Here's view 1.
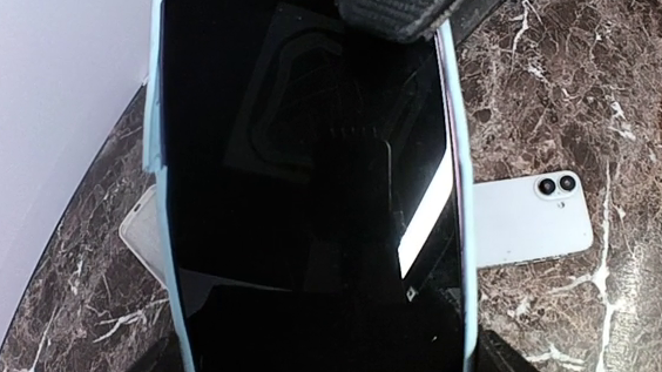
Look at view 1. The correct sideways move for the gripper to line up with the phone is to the right.
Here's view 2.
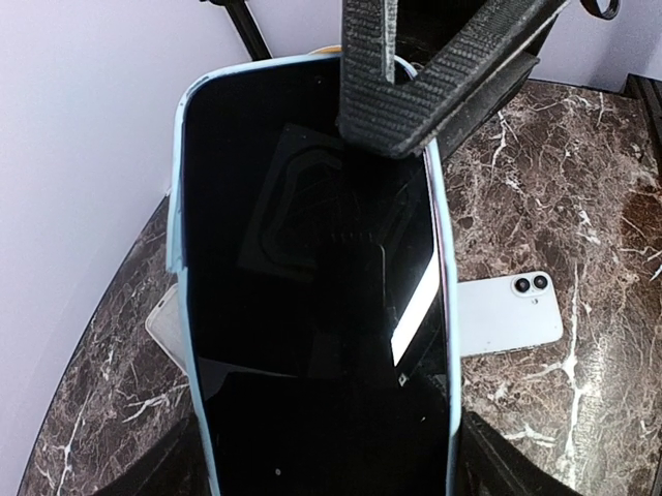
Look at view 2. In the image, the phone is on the right.
